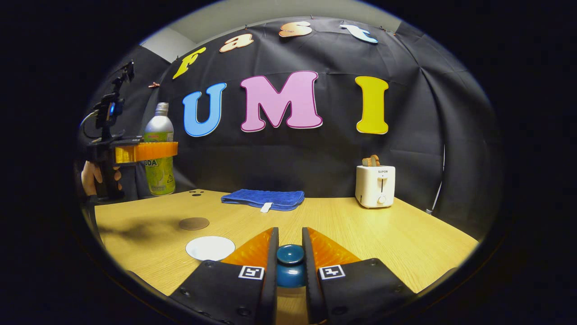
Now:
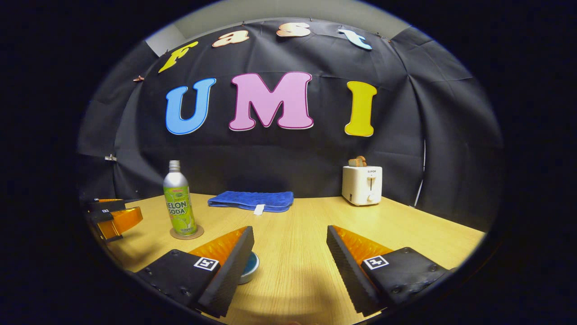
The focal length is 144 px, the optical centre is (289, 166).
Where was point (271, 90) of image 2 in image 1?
[278, 91]
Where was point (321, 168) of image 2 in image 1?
[333, 168]
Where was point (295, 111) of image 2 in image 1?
[303, 110]
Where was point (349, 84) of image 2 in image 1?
[357, 79]
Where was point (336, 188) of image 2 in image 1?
[350, 188]
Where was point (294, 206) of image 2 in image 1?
[302, 205]
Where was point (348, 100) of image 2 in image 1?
[357, 96]
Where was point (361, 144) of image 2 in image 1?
[375, 142]
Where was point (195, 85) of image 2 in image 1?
[208, 90]
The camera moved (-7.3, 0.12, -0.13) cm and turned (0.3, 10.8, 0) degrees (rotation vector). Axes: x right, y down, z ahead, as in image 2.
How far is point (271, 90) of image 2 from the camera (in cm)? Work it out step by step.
Same point in image 1: (278, 91)
Lens distortion: too large to triangulate
Depth ~ 56.7 cm
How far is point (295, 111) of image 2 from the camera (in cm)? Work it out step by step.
Same point in image 1: (303, 110)
Lens distortion: too large to triangulate
Depth ~ 59.6 cm
